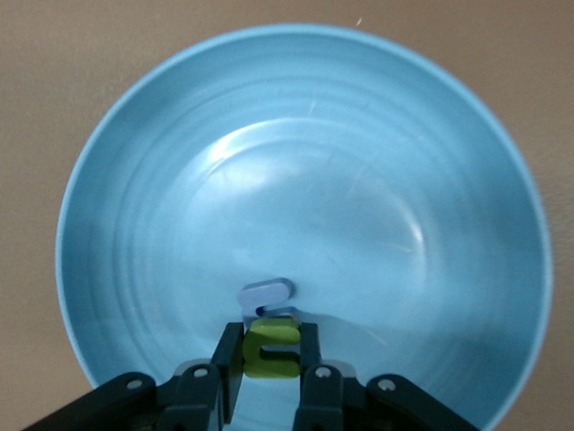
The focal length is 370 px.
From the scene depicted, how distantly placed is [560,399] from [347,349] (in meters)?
0.102

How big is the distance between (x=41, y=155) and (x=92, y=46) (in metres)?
0.058

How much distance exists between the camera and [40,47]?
173 millimetres

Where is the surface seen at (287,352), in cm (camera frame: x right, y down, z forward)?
(0.0, 5.8, 15.7)

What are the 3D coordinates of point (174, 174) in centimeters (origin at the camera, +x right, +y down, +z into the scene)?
(-4.9, -1.8, 16.4)

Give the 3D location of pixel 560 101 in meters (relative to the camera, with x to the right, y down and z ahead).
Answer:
(0.114, -0.048, 0.151)

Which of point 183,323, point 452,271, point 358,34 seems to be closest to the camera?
point 358,34

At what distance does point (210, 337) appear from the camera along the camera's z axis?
0.581 feet

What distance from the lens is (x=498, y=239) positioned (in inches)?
5.74

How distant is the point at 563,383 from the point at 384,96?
155mm

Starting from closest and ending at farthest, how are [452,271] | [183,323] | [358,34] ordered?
[358,34], [452,271], [183,323]

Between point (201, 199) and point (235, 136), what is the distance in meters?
0.032

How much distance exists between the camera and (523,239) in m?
0.140

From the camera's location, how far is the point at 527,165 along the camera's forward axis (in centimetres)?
15.6

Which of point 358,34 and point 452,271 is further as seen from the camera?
point 452,271

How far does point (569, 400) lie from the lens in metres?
0.168

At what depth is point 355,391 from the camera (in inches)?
4.54

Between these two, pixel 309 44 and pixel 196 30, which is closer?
pixel 309 44

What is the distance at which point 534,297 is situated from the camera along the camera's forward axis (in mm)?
141

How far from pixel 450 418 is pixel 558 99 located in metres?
0.136

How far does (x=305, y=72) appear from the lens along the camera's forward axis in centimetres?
14.8

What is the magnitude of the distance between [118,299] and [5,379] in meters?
0.092

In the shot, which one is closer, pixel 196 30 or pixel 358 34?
pixel 358 34
